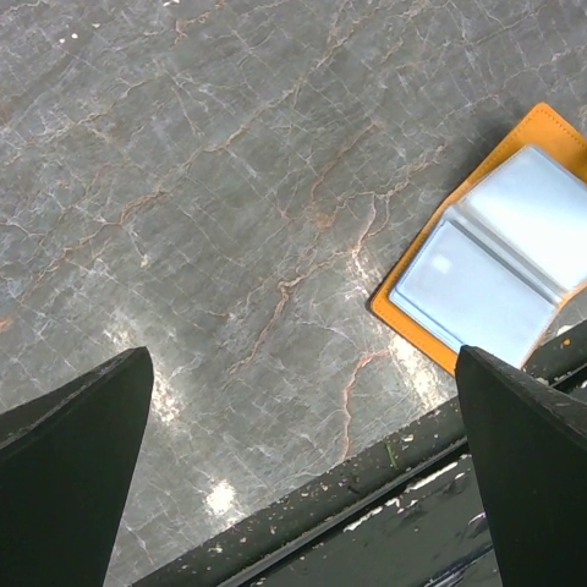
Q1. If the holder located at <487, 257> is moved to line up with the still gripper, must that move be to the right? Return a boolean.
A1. False

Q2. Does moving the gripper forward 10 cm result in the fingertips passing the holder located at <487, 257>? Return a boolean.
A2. False

